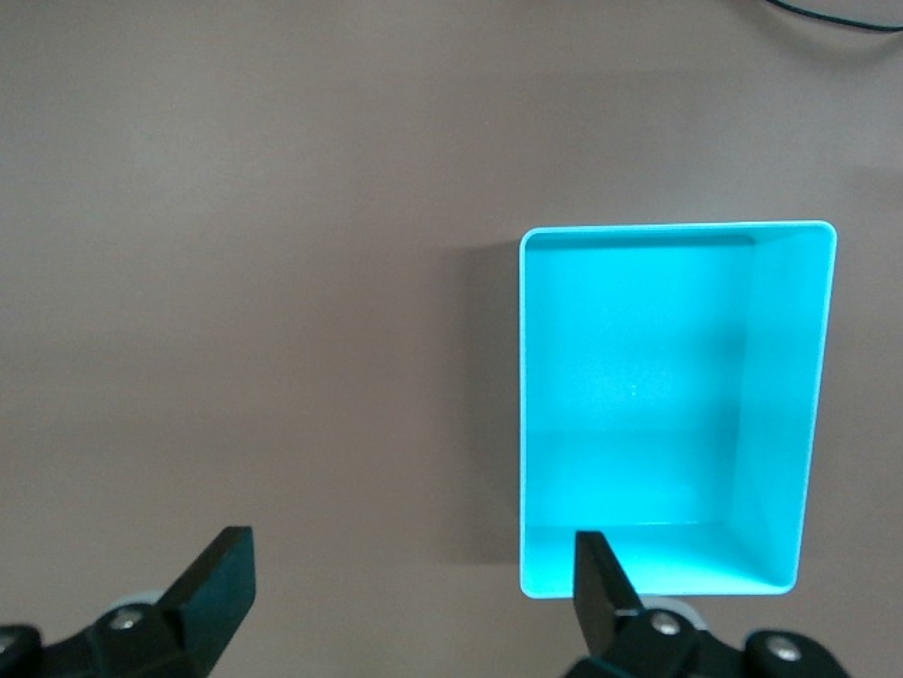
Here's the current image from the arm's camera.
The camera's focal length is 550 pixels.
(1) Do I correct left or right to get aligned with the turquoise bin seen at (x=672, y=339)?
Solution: Going by the photo, right.
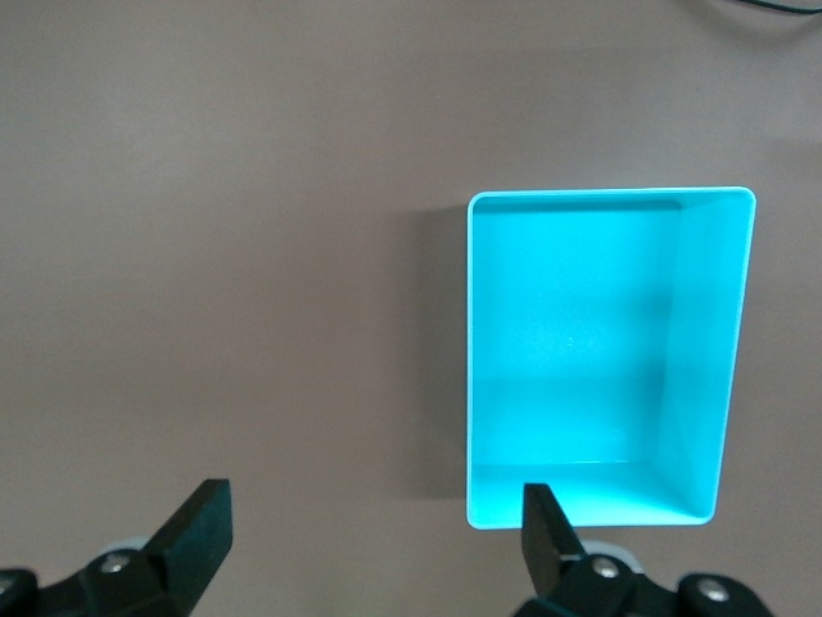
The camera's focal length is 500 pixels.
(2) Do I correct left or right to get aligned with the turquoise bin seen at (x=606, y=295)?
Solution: Going by the photo, right.
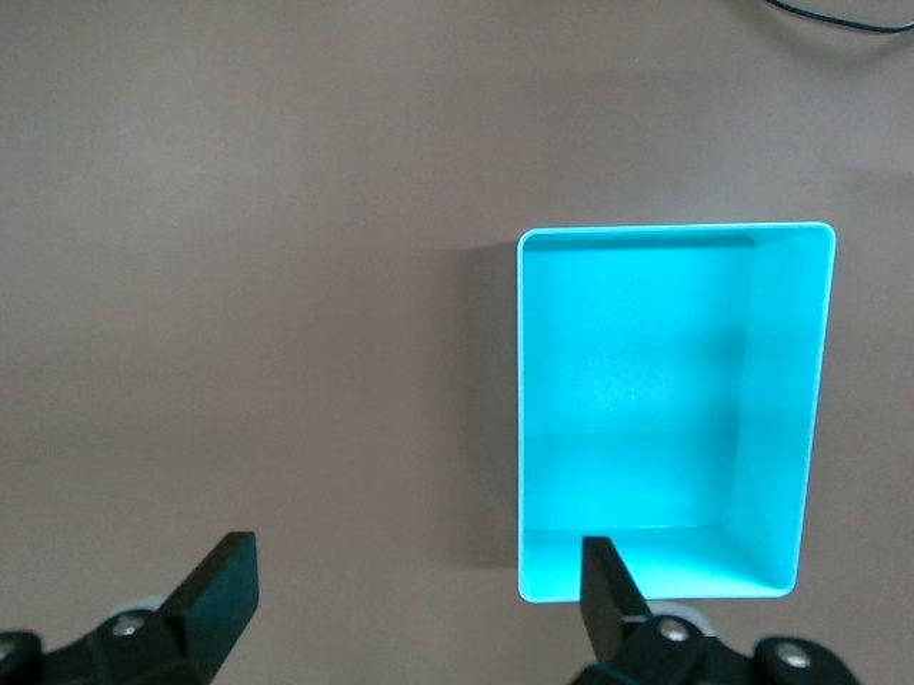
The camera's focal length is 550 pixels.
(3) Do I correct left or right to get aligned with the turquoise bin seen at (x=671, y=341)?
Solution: Going by the photo, right.
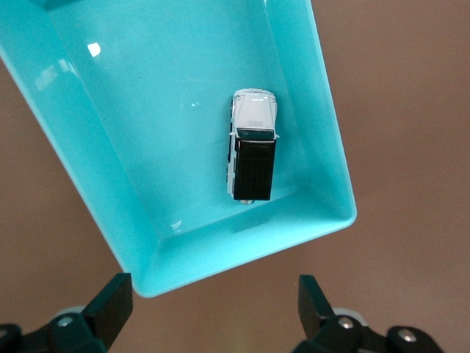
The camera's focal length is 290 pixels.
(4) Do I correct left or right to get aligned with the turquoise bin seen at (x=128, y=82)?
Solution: Going by the photo, left.
